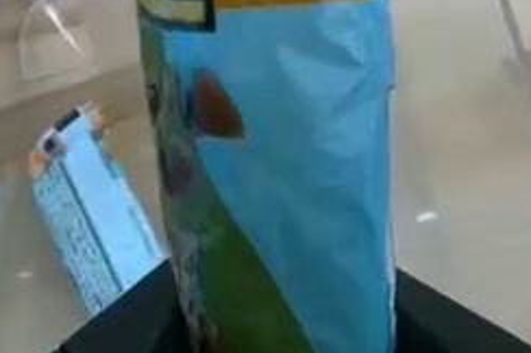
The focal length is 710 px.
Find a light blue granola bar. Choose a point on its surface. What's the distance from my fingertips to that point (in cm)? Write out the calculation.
Where the fingertips would meet: pixel (278, 290), depth ≈ 11.0 cm
Light blue granola bar: pixel (270, 162), depth ≈ 6.9 cm
Ahead = object depth - fingertip depth = 6.9 - 11.0 = -4.1 cm
Right of the fingertips ≈ -0.4 cm
Down from the fingertips ≈ -2.0 cm
Distance = √(ahead² + right² + down²) = √((-4.1)² + (-0.4)² + (-2.0)²) = 4.6 cm
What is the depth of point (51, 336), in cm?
25.6
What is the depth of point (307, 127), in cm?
6.8
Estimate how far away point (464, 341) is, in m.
0.078
